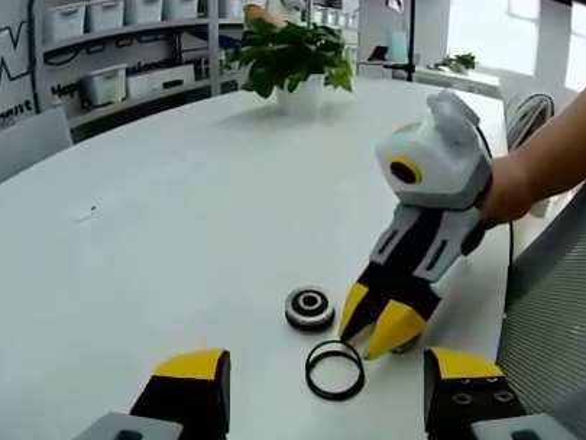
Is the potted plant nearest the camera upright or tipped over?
The potted plant is upright.
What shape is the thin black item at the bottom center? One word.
Ring
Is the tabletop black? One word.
No
Judging from the image, how far is the spot at 324,384 from the spot at 310,309 (centimetres)?
Approximately 6 cm.
